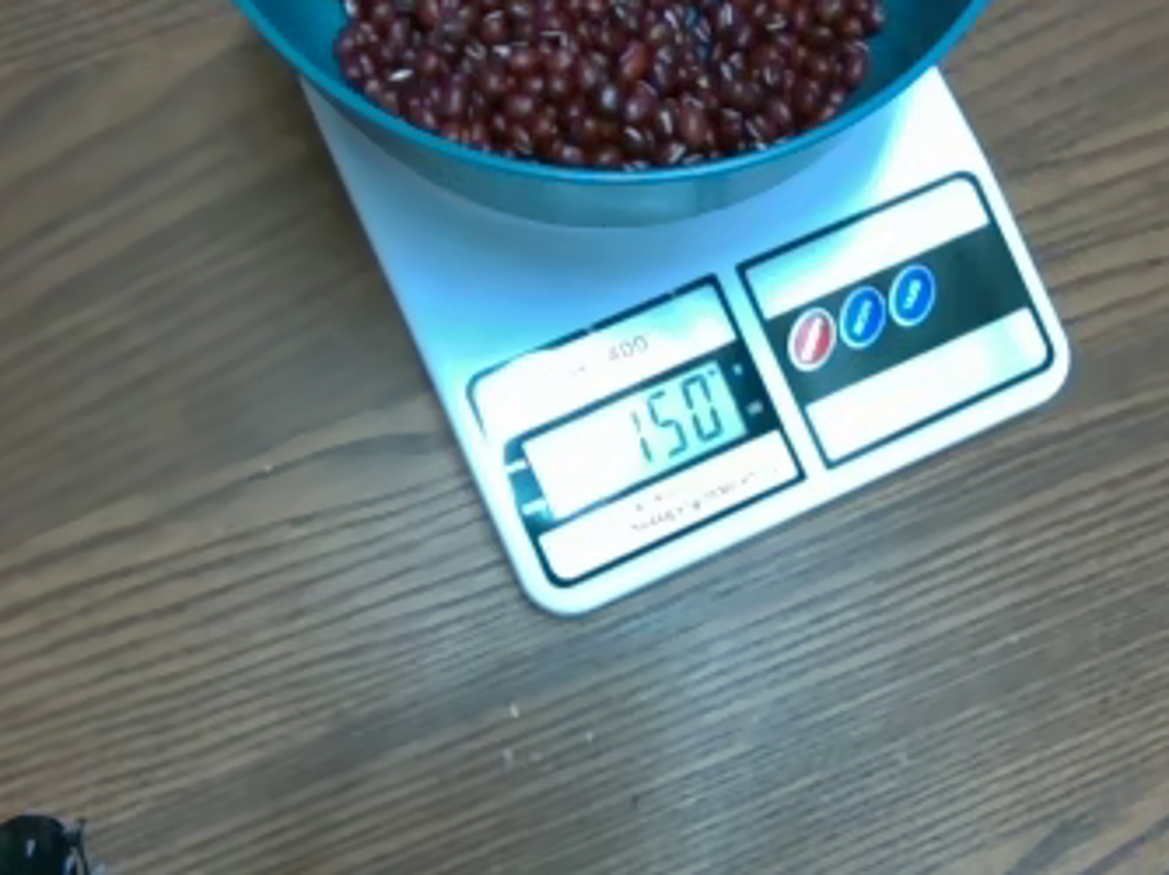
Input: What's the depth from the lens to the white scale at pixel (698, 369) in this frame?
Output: Approximately 28.1 cm
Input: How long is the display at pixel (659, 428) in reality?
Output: Approximately 5.2 cm
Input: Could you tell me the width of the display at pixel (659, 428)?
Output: Approximately 2.1 cm
